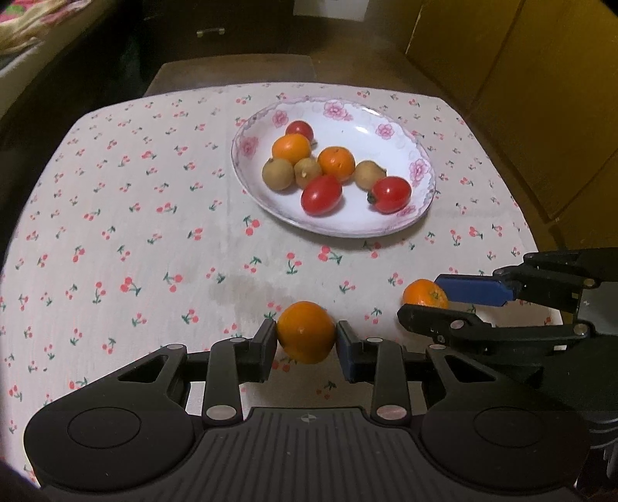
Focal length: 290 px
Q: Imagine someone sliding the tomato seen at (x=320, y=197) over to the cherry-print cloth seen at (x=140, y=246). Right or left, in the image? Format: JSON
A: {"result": "left"}
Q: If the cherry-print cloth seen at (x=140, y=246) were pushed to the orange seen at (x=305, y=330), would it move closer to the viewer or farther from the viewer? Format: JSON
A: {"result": "closer"}
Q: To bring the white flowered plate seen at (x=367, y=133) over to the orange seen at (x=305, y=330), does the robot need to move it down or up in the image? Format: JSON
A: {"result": "down"}
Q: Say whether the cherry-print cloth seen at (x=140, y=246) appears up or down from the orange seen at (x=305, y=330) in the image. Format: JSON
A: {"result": "up"}
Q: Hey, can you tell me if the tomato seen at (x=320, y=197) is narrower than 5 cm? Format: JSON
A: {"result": true}
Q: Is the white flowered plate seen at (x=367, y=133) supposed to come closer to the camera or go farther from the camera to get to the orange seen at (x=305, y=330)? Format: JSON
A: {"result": "closer"}
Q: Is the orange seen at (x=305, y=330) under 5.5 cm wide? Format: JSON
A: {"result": true}
